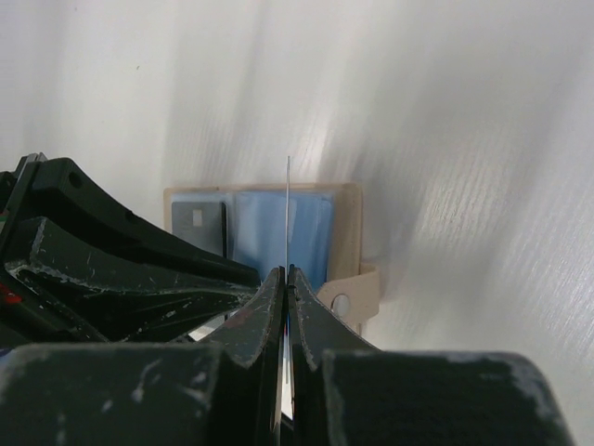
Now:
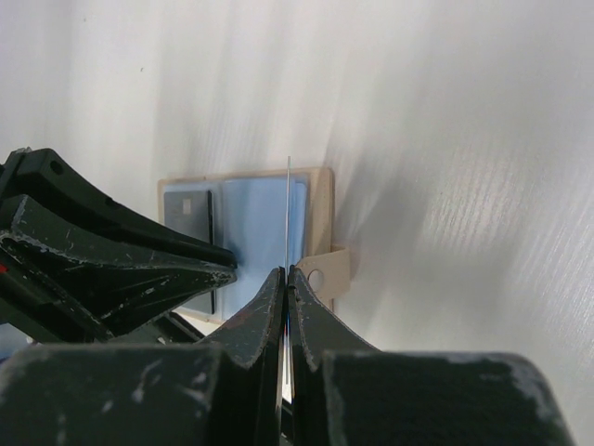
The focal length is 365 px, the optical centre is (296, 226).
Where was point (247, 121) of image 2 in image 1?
[265, 131]
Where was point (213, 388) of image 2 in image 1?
on the gripper
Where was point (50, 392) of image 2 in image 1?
on the gripper
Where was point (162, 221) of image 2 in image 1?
[170, 230]
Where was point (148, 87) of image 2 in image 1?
[155, 90]
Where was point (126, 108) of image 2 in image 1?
[129, 110]
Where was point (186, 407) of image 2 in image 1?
on the gripper
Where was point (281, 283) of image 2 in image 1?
on the gripper
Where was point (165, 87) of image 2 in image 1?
[173, 91]
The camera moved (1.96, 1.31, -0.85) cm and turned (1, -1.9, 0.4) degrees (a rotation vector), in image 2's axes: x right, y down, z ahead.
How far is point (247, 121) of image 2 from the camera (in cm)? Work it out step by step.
In image 1: (265, 131)
Lens distortion: small
With the camera's turn undone = (265, 131) rotated by (-1, 1.9, -0.4) degrees = (277, 138)
Shift in x = 277 - 247 = 30 px
Pixels from centre = 277 - 296 = -19 px
Depth = (focal length * move right - pixels from centre * move ahead) / shift = (365 * 1.96 - (-19) * (-0.85)) / 30 = (715.4 - 16.15) / 30 = 699.25 / 30 = 23.3 cm
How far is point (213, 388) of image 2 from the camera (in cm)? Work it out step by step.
In image 1: it moves with the camera, so can't triangulate
Depth by eye ~ 3.1 cm
